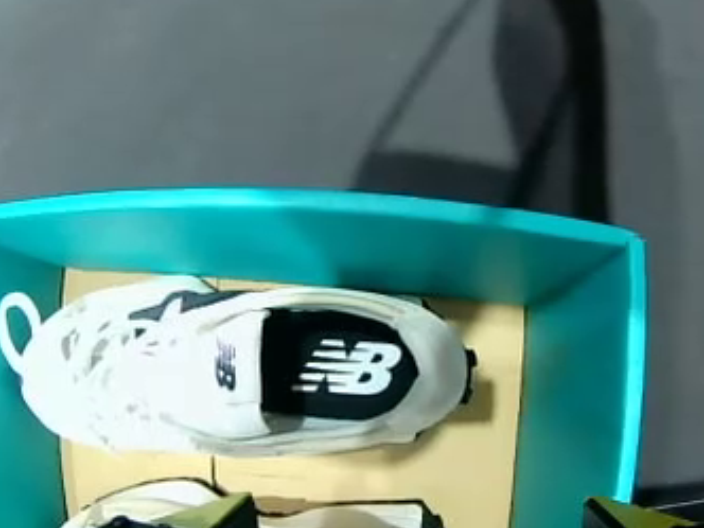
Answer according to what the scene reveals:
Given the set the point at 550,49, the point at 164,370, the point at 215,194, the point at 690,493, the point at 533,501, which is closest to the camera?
the point at 215,194

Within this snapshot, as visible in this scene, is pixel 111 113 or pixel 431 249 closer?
pixel 431 249

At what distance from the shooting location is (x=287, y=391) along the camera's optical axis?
0.24m

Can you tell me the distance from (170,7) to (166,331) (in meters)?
0.34

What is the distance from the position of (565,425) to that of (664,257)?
0.630 feet

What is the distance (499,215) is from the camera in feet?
0.54

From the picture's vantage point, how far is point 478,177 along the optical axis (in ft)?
1.04

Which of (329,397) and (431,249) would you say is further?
(329,397)

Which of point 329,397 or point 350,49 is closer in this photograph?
point 329,397

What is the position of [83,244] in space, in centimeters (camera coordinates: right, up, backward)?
(-16.2, 1.8, -23.5)

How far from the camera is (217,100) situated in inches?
13.36

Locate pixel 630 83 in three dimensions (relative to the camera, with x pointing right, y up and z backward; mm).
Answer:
(240, 179, -331)

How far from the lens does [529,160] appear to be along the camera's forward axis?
31.8 centimetres

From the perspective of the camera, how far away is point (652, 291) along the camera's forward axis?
29.4cm

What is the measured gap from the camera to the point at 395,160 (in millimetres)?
321

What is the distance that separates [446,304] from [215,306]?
0.16m

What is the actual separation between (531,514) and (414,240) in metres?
0.19

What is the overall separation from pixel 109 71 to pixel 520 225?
39.9 cm

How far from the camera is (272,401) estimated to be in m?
0.24

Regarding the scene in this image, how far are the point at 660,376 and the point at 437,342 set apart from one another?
23.6cm

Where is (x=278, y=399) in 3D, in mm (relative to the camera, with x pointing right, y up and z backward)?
(-42, -73, -238)

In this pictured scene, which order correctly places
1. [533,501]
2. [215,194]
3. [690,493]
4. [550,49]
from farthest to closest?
[550,49]
[690,493]
[533,501]
[215,194]

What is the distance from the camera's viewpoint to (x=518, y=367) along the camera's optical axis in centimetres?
28.2
